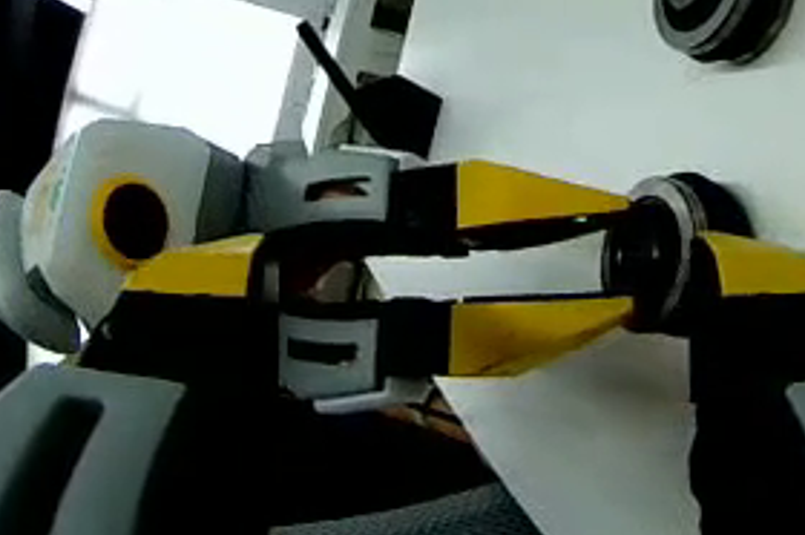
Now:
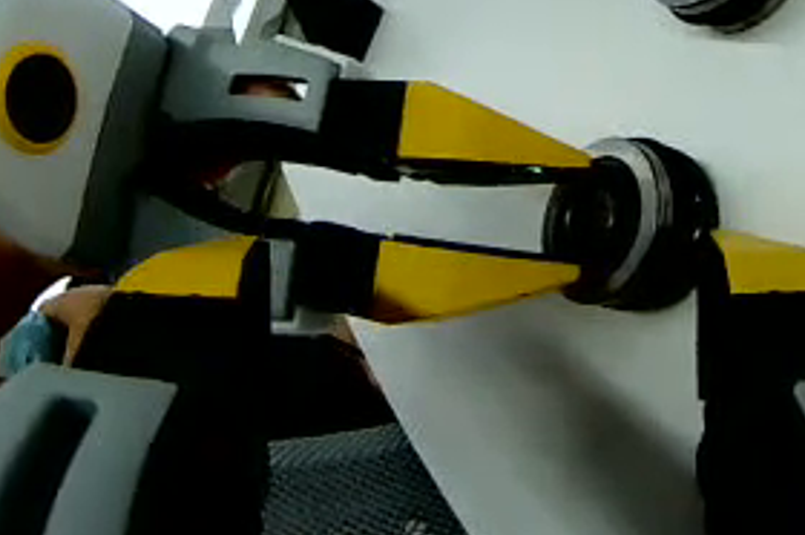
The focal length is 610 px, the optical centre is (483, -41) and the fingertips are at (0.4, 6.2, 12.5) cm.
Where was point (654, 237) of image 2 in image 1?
[692, 260]
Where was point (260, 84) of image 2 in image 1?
[330, 188]
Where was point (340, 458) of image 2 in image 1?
[447, 520]
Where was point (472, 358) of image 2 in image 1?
[559, 405]
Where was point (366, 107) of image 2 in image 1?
[424, 191]
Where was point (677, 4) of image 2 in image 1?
[688, 46]
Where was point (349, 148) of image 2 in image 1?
[416, 230]
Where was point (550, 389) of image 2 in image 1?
[631, 422]
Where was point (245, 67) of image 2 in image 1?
[316, 176]
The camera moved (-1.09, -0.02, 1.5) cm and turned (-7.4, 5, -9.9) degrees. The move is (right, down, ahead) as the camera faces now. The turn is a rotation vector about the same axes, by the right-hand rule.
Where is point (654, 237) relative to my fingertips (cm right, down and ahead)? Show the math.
Same point in image 1: (692, 260)
Lens distortion: large, but it has little effect on this depth
Corrected for the turn = (692, 260) rotated by (7.4, -5, 9.9) degrees = (581, 187)
Shift in x = 581 − 654 = -73 px
Pixels from centre = 581 − 483 = 98 px
Depth = (focal length × move right − pixels from centre × move ahead) / shift = (610 × (-1.09) − 98 × 1.5) / (-73) = (-664.9 − 147) / (-73) = -811.9 / (-73) = 11.1 cm
Right of the camera ≈ 3.5 cm
Down from the camera ≈ 5.6 cm
Offset = (right, down, depth) − fingertips = (3.5, 5.6, 11.1) − (0.4, 6.2, 12.5) = (3.1, -0.6, -1.4) cm
Between the fingers? maybe
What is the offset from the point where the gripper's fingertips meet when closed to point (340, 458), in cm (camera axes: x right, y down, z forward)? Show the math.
Same point in image 1: (447, 520)
Lens distortion: too large to triangulate
Depth by eye ≈ 17.2 cm
Right of the camera ≈ -5.5 cm
Down from the camera ≈ 19.3 cm
Offset = (right, down, depth) − fingertips = (-5.5, 19.3, 17.2) − (0.4, 6.2, 12.5) = (-5.9, 13.1, 4.7) cm
Between the fingers? no
